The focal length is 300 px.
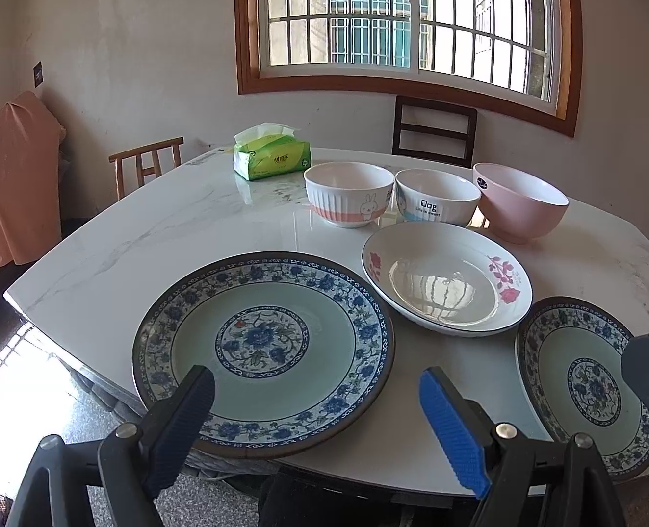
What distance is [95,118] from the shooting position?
1.297 m

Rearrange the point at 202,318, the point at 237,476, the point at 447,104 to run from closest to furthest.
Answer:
the point at 202,318
the point at 237,476
the point at 447,104

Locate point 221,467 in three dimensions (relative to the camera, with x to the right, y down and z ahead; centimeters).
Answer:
(-18.9, 37.4, 43.9)

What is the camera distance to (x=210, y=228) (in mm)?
373

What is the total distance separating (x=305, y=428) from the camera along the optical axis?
15.1cm

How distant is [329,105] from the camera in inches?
44.21

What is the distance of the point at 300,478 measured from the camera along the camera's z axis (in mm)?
148

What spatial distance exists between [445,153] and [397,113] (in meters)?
0.255

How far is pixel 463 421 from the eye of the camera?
0.233ft

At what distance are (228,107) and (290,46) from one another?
0.430 metres

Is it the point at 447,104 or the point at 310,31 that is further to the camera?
the point at 310,31

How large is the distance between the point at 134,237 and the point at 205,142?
3.760ft

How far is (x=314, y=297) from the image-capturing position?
0.251 metres

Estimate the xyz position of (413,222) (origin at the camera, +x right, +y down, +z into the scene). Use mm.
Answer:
(98, -46, 322)

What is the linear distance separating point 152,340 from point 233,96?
129.8 cm

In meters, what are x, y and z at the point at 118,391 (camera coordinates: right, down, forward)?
(-0.161, 0.097, 0.179)

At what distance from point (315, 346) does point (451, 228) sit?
0.209 meters

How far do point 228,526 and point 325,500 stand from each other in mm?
595

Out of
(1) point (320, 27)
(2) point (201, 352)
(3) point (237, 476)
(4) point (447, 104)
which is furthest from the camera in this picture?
(1) point (320, 27)

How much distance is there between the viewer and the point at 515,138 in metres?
0.999

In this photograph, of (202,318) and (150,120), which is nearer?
(202,318)

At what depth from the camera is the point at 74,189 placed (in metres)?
1.618

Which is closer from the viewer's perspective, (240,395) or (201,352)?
(240,395)
